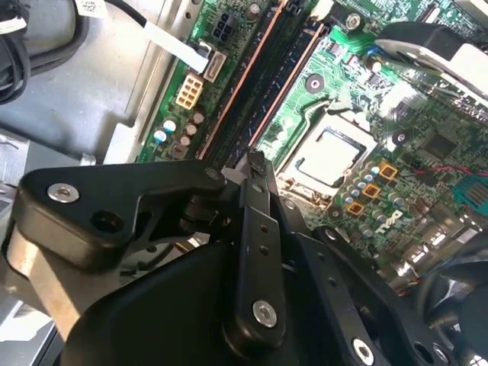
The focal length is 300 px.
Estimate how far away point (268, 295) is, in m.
0.068
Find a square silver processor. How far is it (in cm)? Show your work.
Location: (338, 145)
Opposite edges: (303, 186), (354, 124)
Span in the image = √((354 - 303)² + (186 - 124)²) = 80 px
True span ≈ 5.6 cm
Depth = focal length · true span / span in the image = 300 · 5.6 / 80 = 21.0 cm
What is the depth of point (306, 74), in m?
0.187
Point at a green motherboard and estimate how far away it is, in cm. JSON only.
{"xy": [393, 203], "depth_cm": 23.8}
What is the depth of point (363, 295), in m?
0.097
